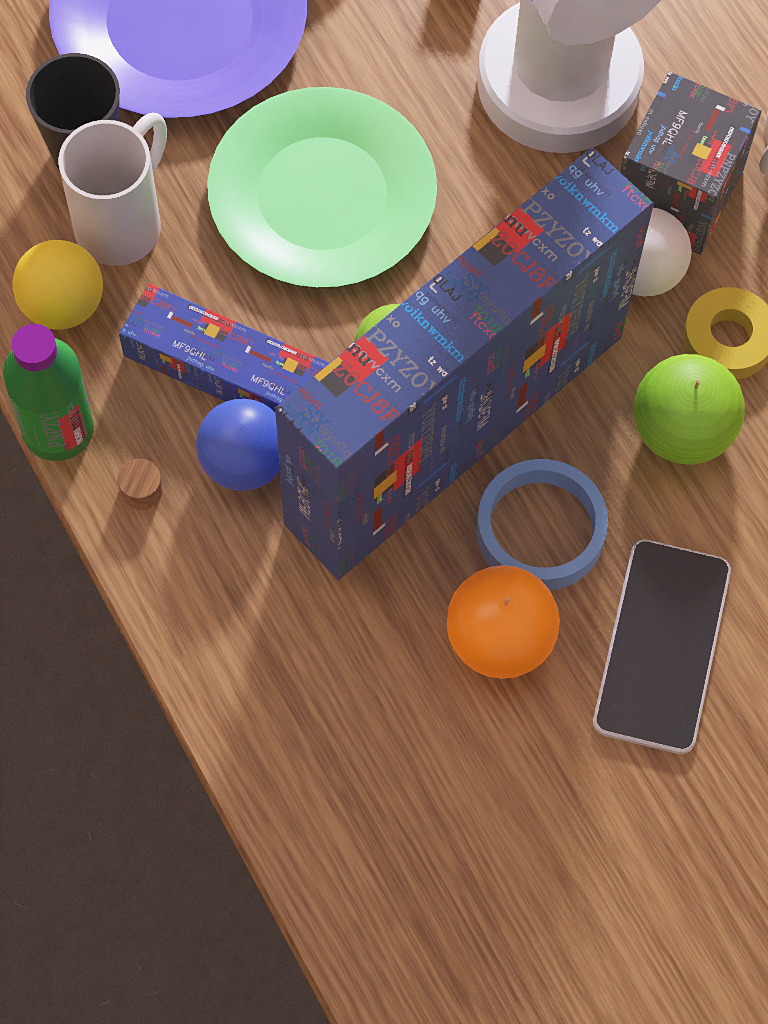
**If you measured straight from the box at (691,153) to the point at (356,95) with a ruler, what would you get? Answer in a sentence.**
It's about 1 ft.

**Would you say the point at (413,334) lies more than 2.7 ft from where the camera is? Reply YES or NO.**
YES.

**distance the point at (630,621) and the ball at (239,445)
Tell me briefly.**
Looks like 1 ft.

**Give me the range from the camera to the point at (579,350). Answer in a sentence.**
It's about 6 ft away.

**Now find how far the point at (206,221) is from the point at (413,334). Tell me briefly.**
Around 1 ft.

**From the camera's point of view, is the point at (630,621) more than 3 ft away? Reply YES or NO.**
YES.

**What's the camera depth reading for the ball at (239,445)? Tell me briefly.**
Depth: 5 ft.

